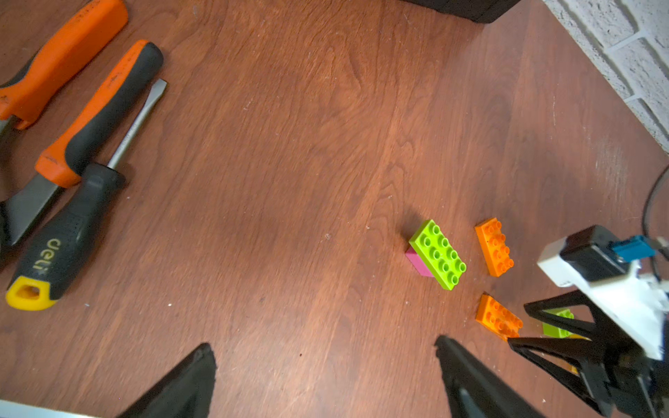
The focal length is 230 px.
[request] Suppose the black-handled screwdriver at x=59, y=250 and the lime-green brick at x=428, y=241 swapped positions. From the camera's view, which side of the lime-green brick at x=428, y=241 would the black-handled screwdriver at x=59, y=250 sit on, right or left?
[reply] right
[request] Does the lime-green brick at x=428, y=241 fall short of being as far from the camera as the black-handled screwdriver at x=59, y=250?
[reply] no
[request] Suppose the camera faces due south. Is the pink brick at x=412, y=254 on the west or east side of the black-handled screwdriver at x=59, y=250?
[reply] west
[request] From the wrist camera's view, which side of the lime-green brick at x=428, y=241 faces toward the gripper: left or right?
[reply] left
